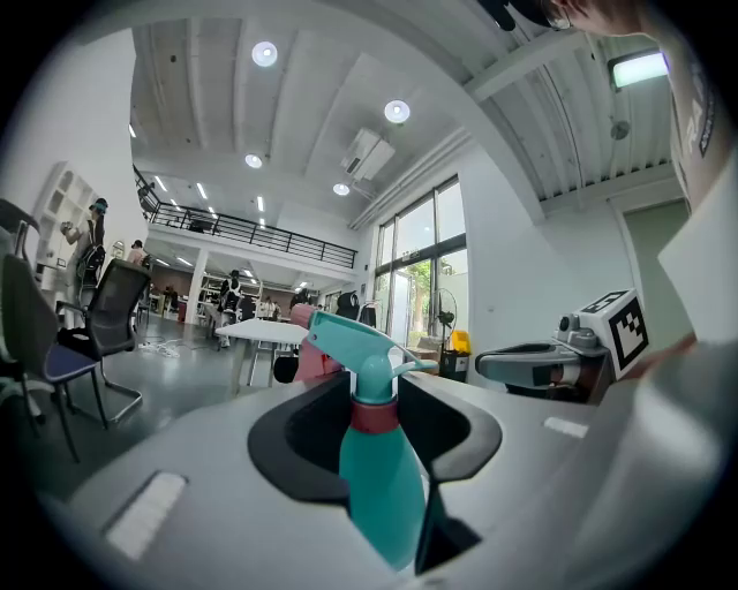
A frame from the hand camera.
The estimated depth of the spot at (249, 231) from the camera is 491.1 cm.
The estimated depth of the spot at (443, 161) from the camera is 335.1 cm.
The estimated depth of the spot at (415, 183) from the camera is 414.7 cm.
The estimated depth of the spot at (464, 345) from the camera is 244.2 cm.
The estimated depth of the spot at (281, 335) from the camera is 92.9 cm.
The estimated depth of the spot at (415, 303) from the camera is 440.0 cm.
